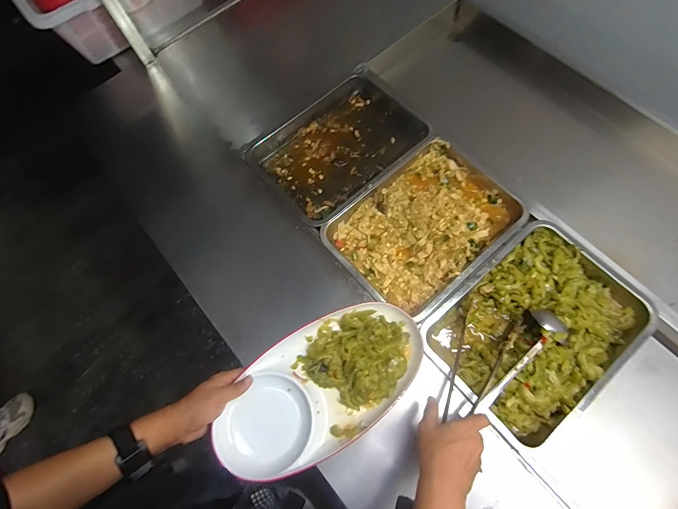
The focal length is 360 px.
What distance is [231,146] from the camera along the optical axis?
2.617 ft

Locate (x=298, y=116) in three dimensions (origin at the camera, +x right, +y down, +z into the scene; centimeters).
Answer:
(-9.4, -31.7, 82.3)

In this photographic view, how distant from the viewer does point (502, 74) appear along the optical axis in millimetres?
1013

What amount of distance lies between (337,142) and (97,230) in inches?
52.84

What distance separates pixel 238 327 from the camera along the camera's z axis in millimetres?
663

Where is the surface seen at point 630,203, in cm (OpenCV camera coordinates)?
(68.3, -12.0, 83.6)

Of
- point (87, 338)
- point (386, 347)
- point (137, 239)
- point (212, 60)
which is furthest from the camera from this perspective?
point (137, 239)

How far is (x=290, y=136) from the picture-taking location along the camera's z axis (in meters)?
0.832

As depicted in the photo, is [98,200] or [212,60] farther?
[98,200]

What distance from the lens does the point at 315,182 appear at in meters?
0.794

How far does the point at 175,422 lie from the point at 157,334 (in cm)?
108.0

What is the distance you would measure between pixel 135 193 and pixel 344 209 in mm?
1298

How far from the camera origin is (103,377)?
1.356 m

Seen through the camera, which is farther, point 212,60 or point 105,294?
point 105,294

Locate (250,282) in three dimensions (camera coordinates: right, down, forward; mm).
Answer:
(-175, 56, 701)

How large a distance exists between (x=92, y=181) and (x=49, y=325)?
66.2cm

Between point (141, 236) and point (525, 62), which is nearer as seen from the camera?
point (525, 62)

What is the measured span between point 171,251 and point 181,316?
813 millimetres

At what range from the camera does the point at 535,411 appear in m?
0.581

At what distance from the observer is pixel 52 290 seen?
152.3 cm

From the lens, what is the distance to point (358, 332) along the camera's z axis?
58.1cm

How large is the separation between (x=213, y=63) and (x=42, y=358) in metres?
1.274

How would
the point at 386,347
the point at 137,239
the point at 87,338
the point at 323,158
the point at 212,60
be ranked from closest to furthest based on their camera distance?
the point at 386,347 < the point at 323,158 < the point at 212,60 < the point at 87,338 < the point at 137,239
